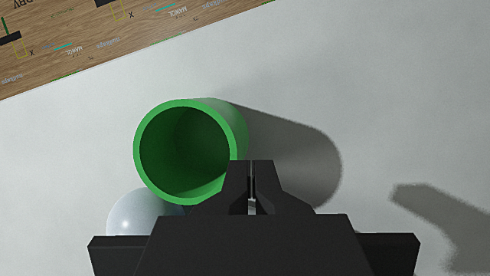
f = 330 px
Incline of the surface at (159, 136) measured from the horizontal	90 deg
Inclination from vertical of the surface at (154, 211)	38 deg
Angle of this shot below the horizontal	80 deg
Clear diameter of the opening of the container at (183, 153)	5.5cm
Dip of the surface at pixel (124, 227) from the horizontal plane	22 deg
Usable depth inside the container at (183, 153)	6.2cm
